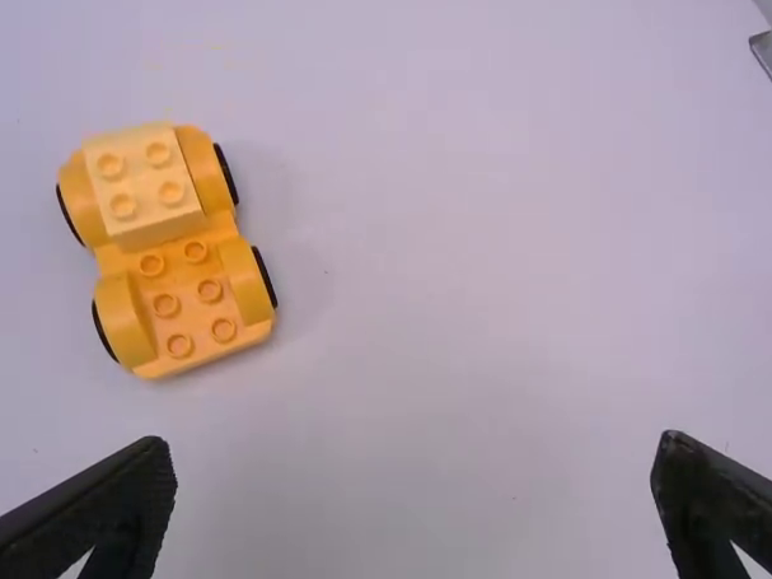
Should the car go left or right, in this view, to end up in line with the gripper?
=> Right.
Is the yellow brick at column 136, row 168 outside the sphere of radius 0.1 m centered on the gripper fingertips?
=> Yes.
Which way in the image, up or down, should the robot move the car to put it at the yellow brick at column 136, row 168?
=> Up.
